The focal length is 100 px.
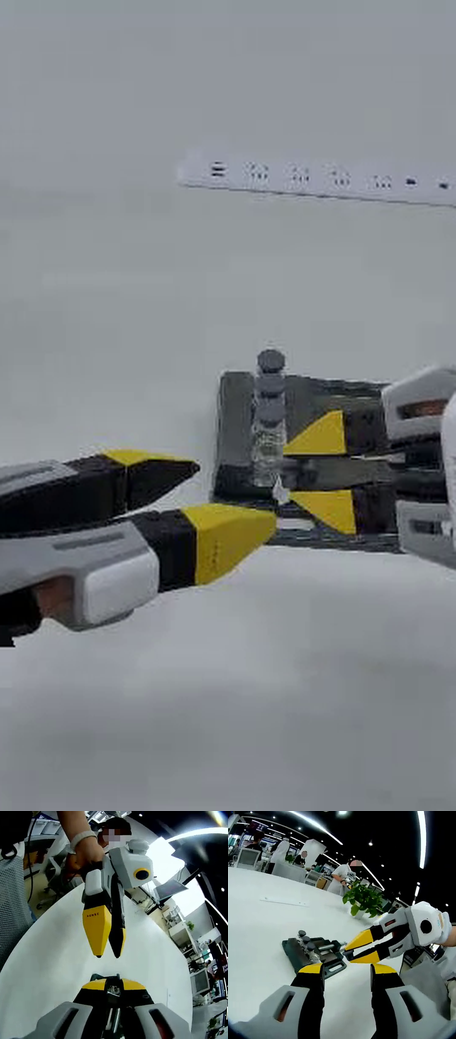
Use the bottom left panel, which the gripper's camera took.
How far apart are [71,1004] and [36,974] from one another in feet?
0.497

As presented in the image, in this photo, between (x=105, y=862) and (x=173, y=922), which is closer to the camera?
(x=105, y=862)

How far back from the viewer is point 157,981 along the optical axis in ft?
1.149

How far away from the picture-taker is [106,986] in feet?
0.273

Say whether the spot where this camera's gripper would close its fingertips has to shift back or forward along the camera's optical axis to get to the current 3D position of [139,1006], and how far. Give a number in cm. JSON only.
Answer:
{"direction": "back", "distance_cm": 7.1}

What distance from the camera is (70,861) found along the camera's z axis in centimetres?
62.8

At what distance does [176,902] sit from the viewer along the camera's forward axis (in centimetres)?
417.4

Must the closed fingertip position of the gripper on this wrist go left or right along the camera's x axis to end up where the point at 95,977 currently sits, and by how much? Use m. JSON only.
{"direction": "left", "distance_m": 0.044}

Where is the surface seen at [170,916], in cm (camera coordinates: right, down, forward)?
(271.1, -45.4, 425.3)

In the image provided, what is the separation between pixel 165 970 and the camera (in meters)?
0.435

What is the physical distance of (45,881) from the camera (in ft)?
3.727

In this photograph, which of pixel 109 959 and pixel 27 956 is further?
pixel 109 959

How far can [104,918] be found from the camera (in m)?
0.107

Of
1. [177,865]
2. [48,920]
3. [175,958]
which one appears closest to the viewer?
[48,920]

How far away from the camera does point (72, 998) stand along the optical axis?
149 millimetres

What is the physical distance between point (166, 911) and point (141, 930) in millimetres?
4903

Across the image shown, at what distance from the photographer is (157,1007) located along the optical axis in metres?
0.046

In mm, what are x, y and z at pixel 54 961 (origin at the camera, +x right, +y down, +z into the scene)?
(-125, 74, 172)

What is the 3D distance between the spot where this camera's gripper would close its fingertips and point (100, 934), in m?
0.063

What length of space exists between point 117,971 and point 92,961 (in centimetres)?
8.0

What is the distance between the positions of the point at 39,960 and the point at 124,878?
0.739ft

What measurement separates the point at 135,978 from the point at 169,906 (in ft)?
17.206

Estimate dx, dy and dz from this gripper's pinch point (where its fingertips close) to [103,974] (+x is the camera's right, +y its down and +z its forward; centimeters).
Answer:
(-2.8, 5.5, 10.6)

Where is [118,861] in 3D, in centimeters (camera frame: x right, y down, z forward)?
(0.7, -9.5, 12.7)

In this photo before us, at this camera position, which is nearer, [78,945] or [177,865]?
[78,945]

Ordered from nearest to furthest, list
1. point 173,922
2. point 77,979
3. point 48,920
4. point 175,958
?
point 77,979 < point 48,920 < point 175,958 < point 173,922

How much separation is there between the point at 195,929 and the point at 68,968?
601.6cm
